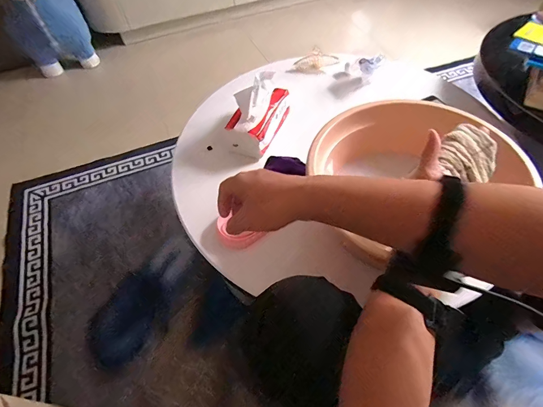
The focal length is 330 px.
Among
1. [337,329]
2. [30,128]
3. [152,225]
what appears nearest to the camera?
[337,329]

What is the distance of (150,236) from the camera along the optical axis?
1.153 metres

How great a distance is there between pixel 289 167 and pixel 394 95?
1.956 ft

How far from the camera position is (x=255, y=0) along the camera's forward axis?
1.957 m

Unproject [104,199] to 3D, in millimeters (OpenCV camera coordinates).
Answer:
(-641, -14, 1254)

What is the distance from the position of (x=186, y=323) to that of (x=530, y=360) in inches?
34.82

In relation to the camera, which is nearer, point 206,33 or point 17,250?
point 17,250

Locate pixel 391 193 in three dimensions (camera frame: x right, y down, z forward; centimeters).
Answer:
(10.4, -0.9, 28.4)

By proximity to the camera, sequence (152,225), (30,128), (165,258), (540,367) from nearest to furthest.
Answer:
(540,367)
(165,258)
(152,225)
(30,128)

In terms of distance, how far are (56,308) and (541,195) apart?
47.05 inches

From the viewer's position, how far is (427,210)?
279 millimetres

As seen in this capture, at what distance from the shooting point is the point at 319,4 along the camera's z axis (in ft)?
7.054

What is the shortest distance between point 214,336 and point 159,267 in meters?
0.267

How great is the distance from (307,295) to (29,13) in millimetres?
1751

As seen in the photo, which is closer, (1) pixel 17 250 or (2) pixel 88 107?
(1) pixel 17 250

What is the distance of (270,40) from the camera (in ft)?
7.033

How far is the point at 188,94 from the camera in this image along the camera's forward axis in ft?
7.083

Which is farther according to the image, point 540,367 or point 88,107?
point 88,107

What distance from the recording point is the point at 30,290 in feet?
3.438

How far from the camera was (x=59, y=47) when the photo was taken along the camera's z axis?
1.616 m

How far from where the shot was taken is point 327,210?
1.008ft

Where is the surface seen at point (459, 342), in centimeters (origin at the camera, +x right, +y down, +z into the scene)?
(50.3, 37.3, 87.1)

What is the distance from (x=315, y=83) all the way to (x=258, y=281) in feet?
1.906
